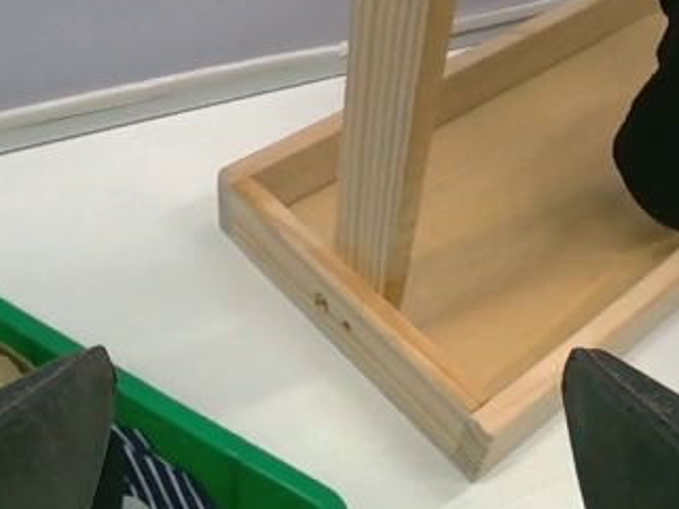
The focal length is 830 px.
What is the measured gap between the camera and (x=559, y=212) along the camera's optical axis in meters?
0.574

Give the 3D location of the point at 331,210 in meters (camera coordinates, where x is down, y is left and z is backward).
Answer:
(-0.030, 0.005, -0.560)

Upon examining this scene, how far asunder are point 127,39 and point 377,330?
0.323m

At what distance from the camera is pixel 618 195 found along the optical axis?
59.0 cm

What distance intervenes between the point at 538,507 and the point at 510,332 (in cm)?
11.2

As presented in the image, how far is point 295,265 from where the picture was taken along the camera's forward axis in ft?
1.595

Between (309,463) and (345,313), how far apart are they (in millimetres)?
84

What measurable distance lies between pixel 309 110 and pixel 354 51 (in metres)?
0.266

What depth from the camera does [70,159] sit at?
1.910ft

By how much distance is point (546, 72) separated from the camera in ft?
2.236

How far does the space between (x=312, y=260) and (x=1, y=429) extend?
36.4 cm

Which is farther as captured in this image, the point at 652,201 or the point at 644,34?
the point at 644,34

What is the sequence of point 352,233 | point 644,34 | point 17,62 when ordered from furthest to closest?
point 644,34 → point 17,62 → point 352,233

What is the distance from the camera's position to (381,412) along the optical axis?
1.519 feet

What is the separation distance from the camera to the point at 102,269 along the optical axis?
51.9 centimetres

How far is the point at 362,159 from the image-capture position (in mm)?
408

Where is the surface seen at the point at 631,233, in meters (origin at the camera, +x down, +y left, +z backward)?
(-0.014, -0.202, -0.564)

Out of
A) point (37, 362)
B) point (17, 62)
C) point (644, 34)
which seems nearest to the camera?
point (37, 362)

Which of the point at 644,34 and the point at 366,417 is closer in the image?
the point at 366,417

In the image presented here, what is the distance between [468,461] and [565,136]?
30.2cm

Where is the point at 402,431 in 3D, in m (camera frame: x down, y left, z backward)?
(0.099, -0.035, -0.457)

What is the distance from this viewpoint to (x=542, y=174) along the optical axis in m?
0.599

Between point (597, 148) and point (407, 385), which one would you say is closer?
point (407, 385)
